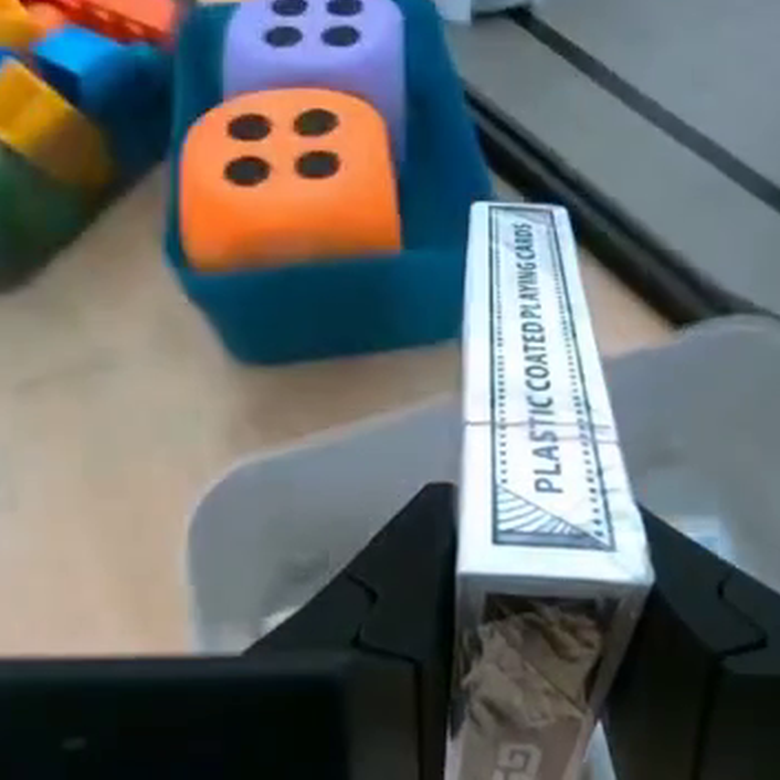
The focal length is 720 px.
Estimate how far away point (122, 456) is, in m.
0.288
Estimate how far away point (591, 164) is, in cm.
167.1
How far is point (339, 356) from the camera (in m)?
0.315
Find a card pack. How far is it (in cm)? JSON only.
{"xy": [535, 416], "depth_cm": 8.9}
